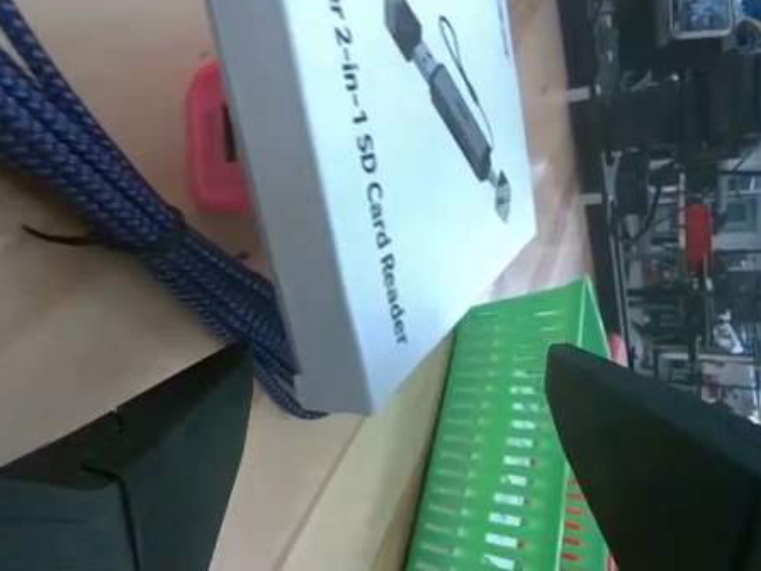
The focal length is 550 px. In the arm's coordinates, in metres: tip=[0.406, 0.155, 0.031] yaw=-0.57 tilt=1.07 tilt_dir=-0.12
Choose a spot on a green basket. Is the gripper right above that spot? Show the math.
Green basket: pixel (505, 519)
Spot straight below the gripper: (403, 362)
Offset right in the image ≈ 0.095 m
Offset up in the image ≈ -0.066 m
Image right, in the arm's axes = (cos(yaw), sin(yaw)) = (cos(-0.57), sin(-0.57)) = (0.842, -0.540)
Image up, in the arm's axes = (-sin(yaw), cos(yaw)) = (0.540, 0.842)
Move = offset right × image right + offset up × image up = 0.095 × (0.842, -0.540) + (-0.066) × (0.540, 0.842) = (0.044, -0.107) m
Goal = tip + move = (0.406, 0.155) + (0.044, -0.107) = (0.450, 0.048) m
Distance to move = √(0.044² + (-0.107)²) = 0.116 m
Lined up (within 0.02 m)? 0.116 ≥ 0.02, so no
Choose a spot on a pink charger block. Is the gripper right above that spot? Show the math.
Pink charger block: pixel (214, 163)
Spot straight below the gripper: (403, 362)
Offset right in the image ≈ -0.013 m
Offset up in the image ≈ 0.041 m
Image right, in the arm's axes = (cos(yaw), sin(yaw)) = (cos(-0.57), sin(-0.57)) = (0.842, -0.540)
Image up, in the arm's axes = (-sin(yaw), cos(yaw)) = (0.540, 0.842)
Move = offset right × image right + offset up × image up = -0.013 × (0.842, -0.540) + 0.041 × (0.540, 0.842) = (0.011, 0.042) m
Goal = tip + move = (0.406, 0.155) + (0.011, 0.042) = (0.417, 0.197) m
Distance to move = √(0.011² + 0.042²) = 0.043 m
Lined up (within 0.02 m)? 0.043 ≥ 0.02, so no
